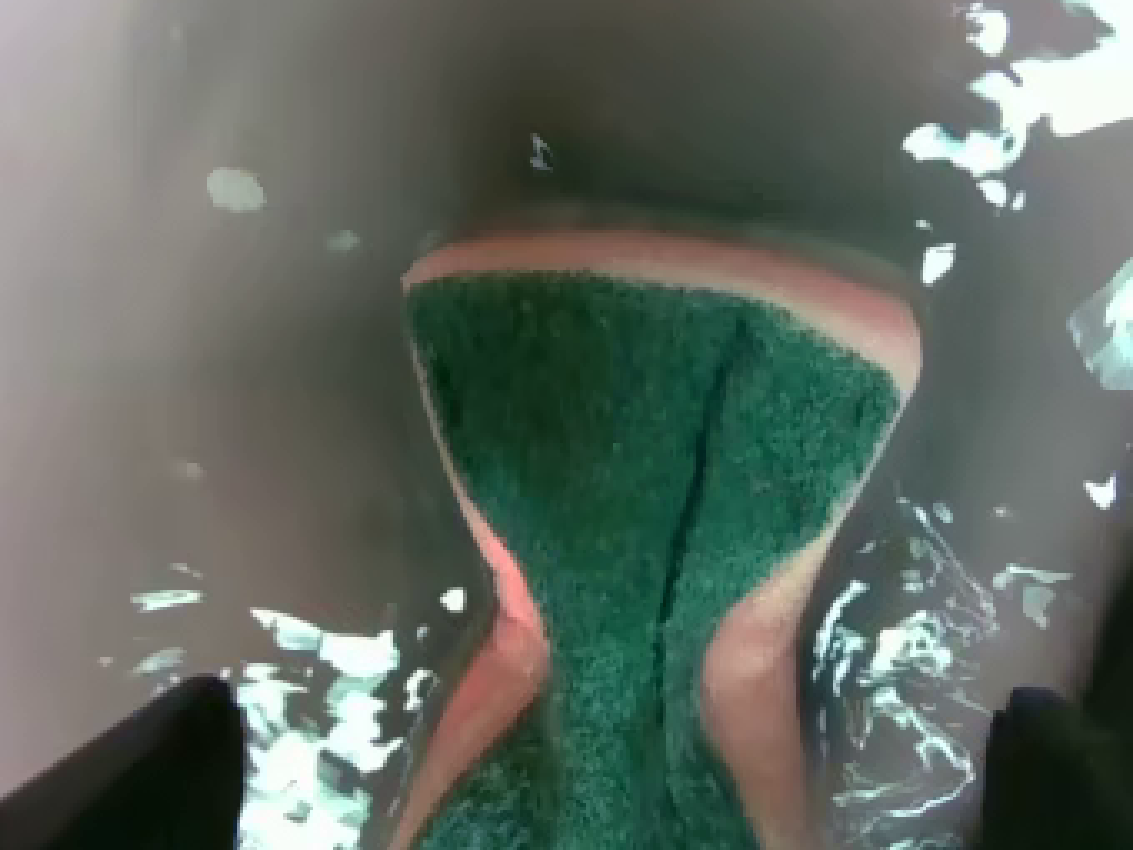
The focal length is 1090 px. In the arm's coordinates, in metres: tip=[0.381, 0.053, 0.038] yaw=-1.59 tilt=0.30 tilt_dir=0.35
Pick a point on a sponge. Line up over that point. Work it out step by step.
Sponge: pixel (664, 518)
Where the gripper would land: (610, 720)
Offset right in the picture: about 0.005 m
Offset up in the picture: about 0.018 m
Picture right, in the arm's axes = (cos(yaw), sin(yaw)) = (cos(-1.59), sin(-1.59)) = (-0.019, -1.000)
Picture up, in the arm's axes = (-sin(yaw), cos(yaw)) = (1.000, -0.019)
Move = offset right * picture right + offset up * picture up = 0.005 * (-0.019, -1.000) + 0.018 * (1.000, -0.019) = (0.018, -0.005) m
Goal = tip + move = (0.381, 0.053) + (0.018, -0.005) = (0.399, 0.048) m
Distance to move = sqrt(0.018^2 + (-0.005)^2) = 0.019 m
Lined up already (within 0.02 m)? 0.019 < 0.02, so yes
